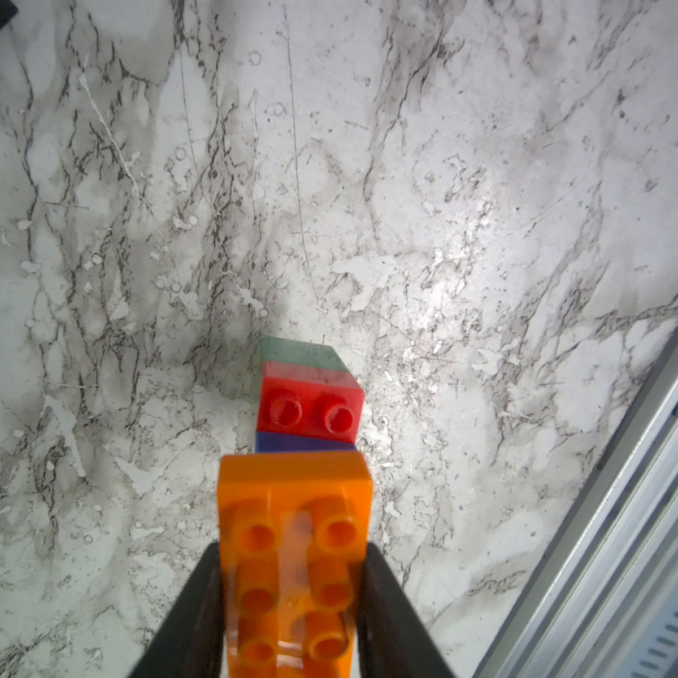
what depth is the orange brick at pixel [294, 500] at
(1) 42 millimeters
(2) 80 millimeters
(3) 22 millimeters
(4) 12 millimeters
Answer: (2) 80 millimeters
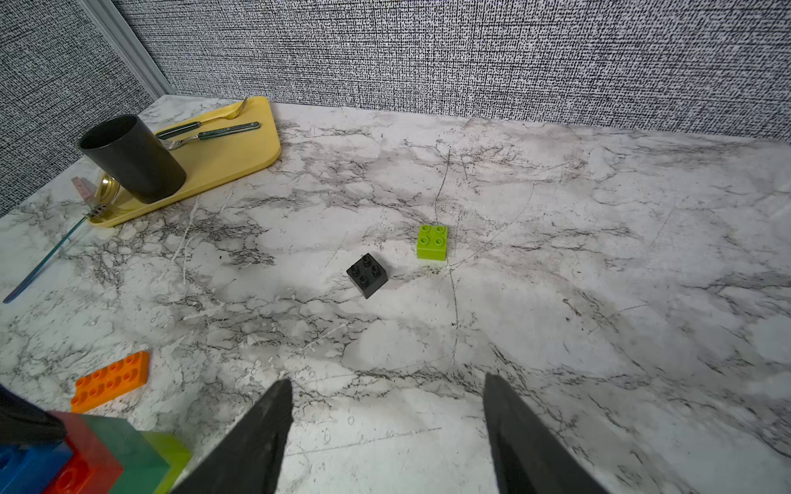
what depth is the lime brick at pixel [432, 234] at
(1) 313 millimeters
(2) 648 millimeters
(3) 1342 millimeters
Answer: (1) 313 millimeters
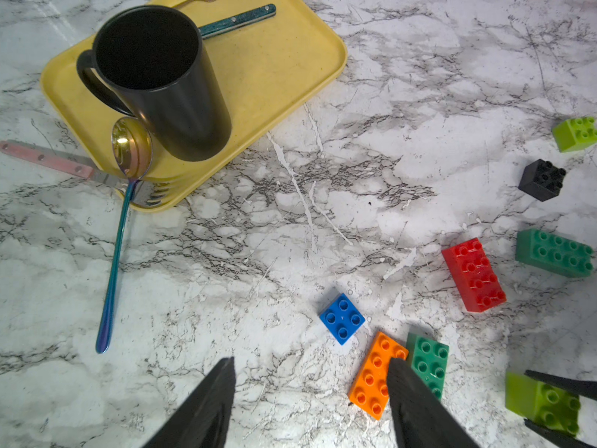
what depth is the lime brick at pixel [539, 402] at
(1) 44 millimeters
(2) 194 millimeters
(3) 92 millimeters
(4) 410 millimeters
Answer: (2) 194 millimeters
